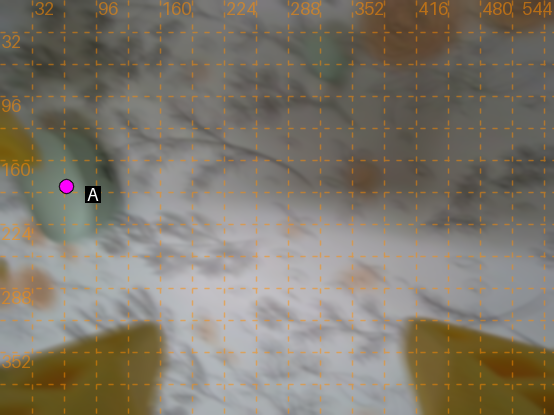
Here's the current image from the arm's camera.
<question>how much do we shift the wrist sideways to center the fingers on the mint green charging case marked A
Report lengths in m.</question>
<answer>left by 0.106 meters</answer>
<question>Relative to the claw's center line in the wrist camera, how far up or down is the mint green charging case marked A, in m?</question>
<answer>up by 0.011 meters</answer>
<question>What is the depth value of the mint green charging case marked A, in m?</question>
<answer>about 0.165 meters</answer>
